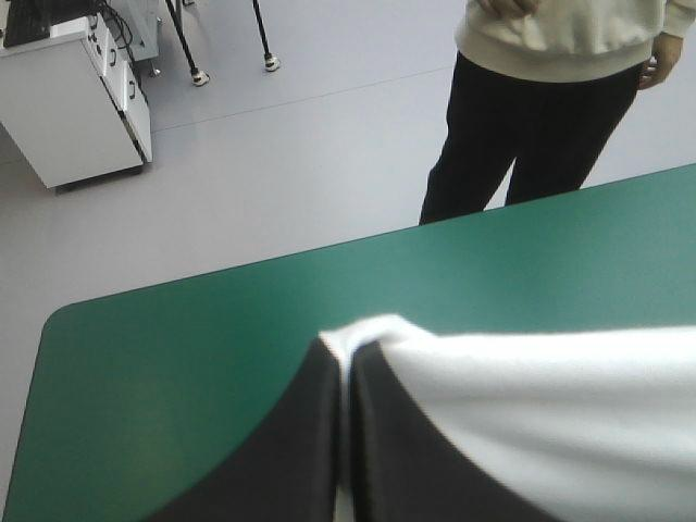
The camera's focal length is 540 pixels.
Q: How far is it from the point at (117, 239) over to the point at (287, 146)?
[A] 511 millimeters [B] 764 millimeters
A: [B] 764 millimeters
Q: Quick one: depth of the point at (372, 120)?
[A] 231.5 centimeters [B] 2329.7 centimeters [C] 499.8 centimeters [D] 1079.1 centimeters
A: [A] 231.5 centimeters
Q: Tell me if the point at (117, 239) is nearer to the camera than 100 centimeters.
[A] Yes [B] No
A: [B] No
